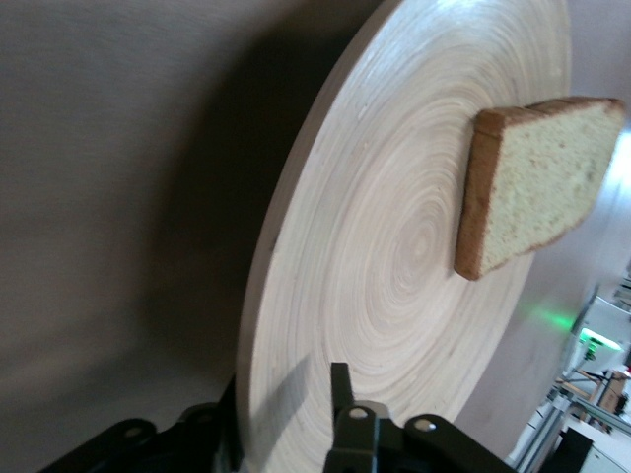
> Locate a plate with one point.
(394, 276)
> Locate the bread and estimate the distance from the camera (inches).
(537, 182), 9 inches
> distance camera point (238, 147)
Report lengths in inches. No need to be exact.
6
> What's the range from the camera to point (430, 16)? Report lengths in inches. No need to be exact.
5
